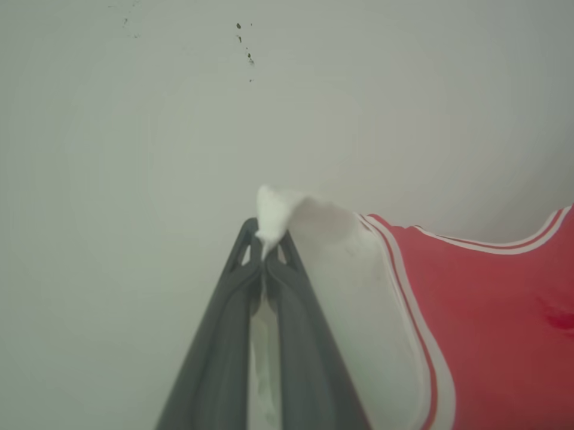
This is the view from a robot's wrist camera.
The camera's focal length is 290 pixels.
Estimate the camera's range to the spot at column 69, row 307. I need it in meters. 0.309 m
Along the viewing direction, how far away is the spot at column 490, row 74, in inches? 12.5 in
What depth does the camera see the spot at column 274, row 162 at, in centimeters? 28.6 cm
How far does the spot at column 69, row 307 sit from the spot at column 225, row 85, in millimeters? 300 mm
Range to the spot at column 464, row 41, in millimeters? 299 mm
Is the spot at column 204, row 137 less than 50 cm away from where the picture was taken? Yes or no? yes
